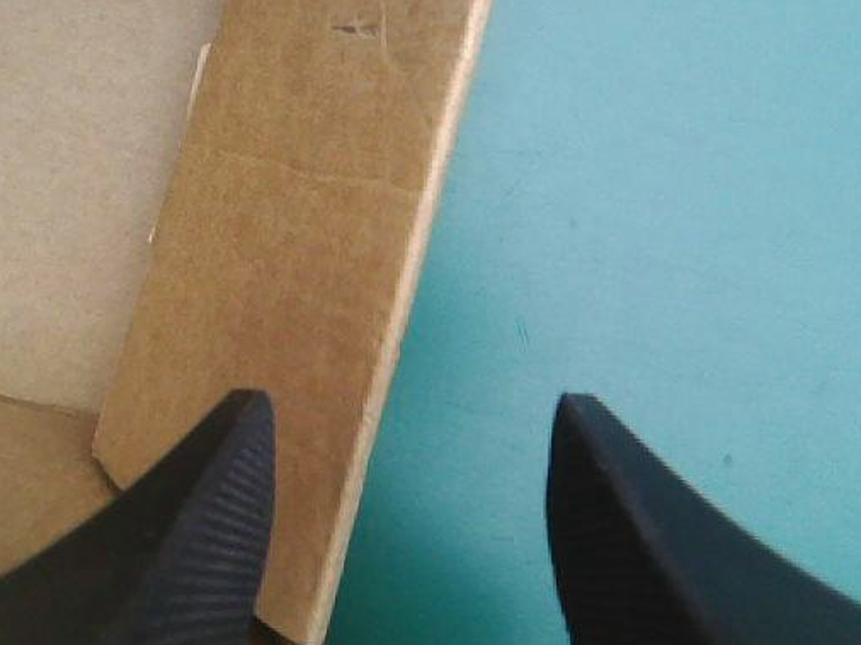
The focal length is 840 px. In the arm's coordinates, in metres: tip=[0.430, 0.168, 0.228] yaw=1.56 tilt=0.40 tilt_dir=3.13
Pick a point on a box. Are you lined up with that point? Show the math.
Box: pixel (89, 262)
Where the gripper would land: (405, 353)
Error right in the picture ≈ -0.097 m
Error up in the picture ≈ 0.026 m
Picture right, in the arm's axes = (cos(yaw), sin(yaw)) = (cos(1.56), sin(1.56)) = (0.011, 1.000)
Picture up, in the arm's axes = (-sin(yaw), cos(yaw)) = (-1.000, 0.011)
Move = error right × picture right + error up × picture up = -0.097 × (0.011, 1.000) + 0.026 × (-1.000, 0.011) = (-0.027, -0.097) m
Target = tip + move = (0.430, 0.168) + (-0.027, -0.097) = (0.403, 0.071) m
Distance to move = √((-0.027)² + (-0.097)²) = 0.101 m
Lined up (within 0.02 m)? 0.101 ≥ 0.02, so no
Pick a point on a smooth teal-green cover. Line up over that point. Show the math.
Smooth teal-green cover: pixel (695, 227)
Where the gripper would land: (405, 353)
Error right in the picture ≈ 0.090 m
Error up in the picture ≈ 0.041 m
Picture right, in the arm's axes = (cos(yaw), sin(yaw)) = (cos(1.56), sin(1.56)) = (0.011, 1.000)
Picture up, in the arm's axes = (-sin(yaw), cos(yaw)) = (-1.000, 0.011)
Move = error right × picture right + error up × picture up = 0.090 × (0.011, 1.000) + 0.041 × (-1.000, 0.011) = (-0.040, 0.090) m
Target = tip + move = (0.430, 0.168) + (-0.040, 0.090) = (0.390, 0.258) m
Distance to move = √((-0.040)² + 0.090²) = 0.098 m
Already lined up (within 0.02 m)? 0.098 ≥ 0.02, so no
